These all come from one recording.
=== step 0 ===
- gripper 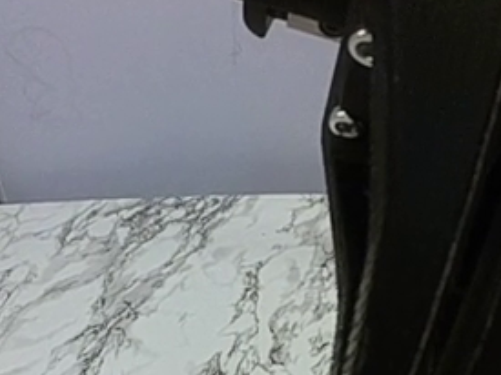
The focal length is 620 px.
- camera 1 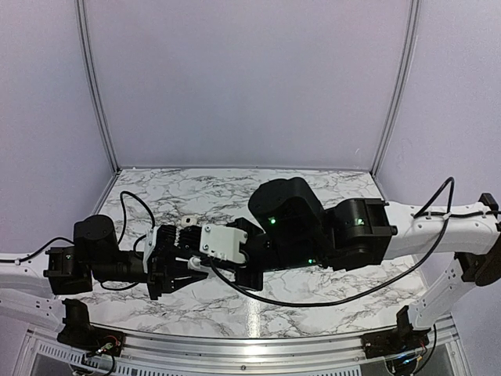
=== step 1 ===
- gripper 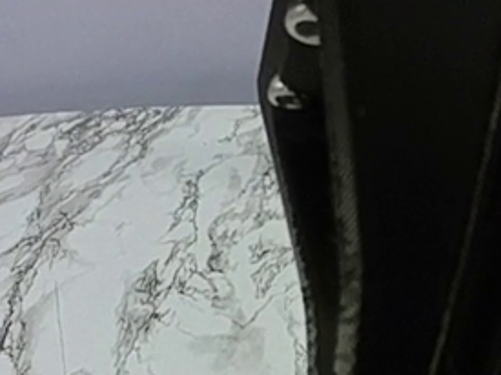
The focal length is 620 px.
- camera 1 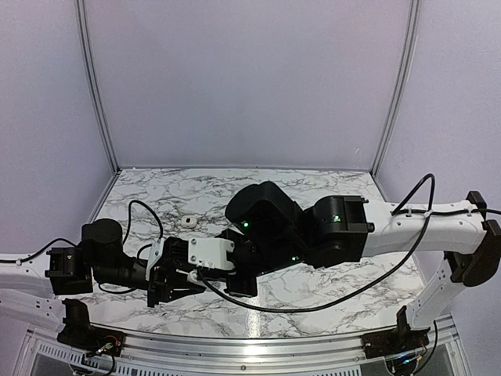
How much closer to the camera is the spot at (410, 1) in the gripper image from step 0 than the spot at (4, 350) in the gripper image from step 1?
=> 36.2 centimeters.
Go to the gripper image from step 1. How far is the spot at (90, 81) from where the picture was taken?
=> 82.5 centimeters.
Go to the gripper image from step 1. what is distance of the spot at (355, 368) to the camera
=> 5.4 centimeters.
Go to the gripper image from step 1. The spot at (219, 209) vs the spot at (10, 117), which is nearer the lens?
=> The spot at (219, 209).
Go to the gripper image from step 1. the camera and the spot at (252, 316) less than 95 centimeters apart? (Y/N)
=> Y.
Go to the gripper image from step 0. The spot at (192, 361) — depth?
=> 50.2 centimeters.
